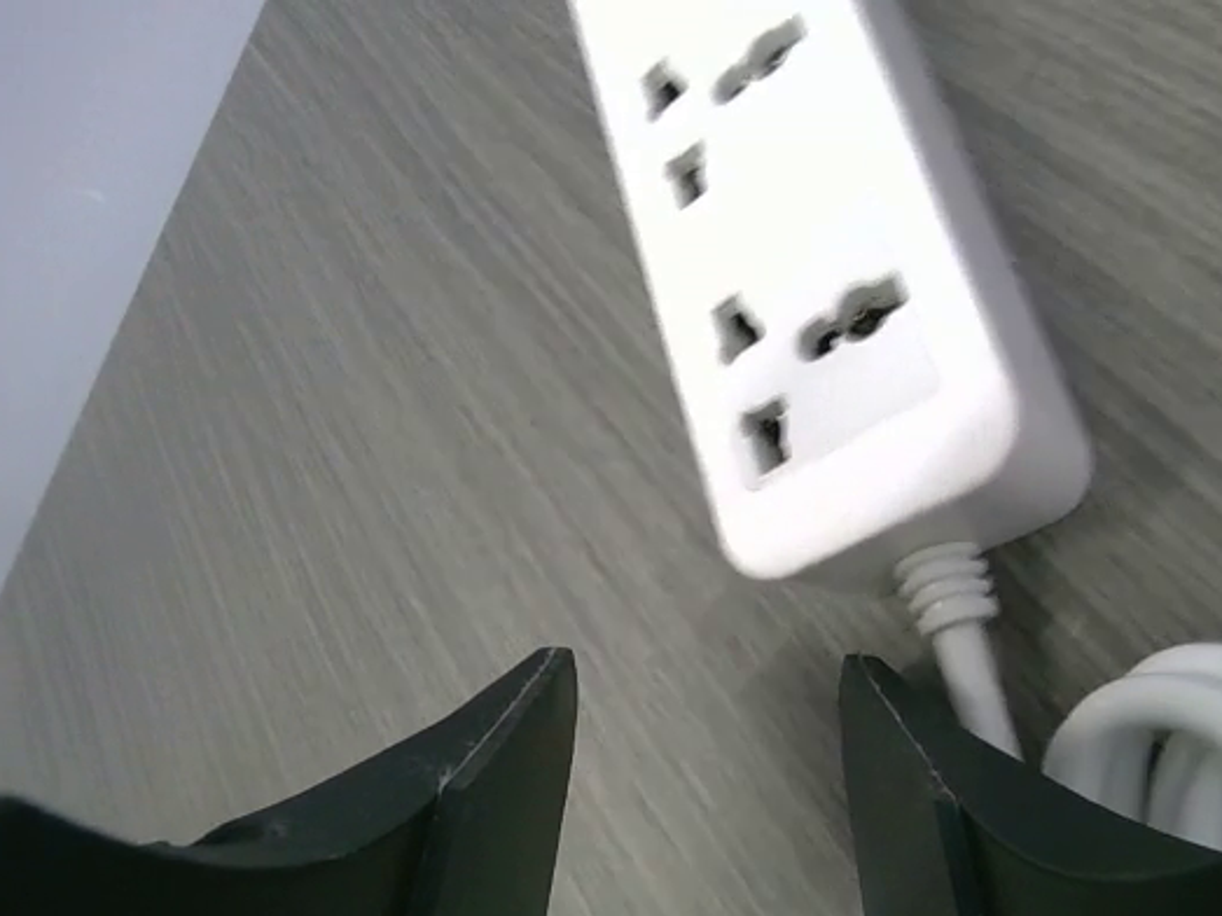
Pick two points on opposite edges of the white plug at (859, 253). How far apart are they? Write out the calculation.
Real size ≈ 5.2 cm
Opposite edges: (658, 314), (989, 215)
Size in pixels = √((989 − 658)² + (314 − 215)²) = 345 px
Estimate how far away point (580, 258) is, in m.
0.199
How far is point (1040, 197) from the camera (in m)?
0.139
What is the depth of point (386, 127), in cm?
25.1
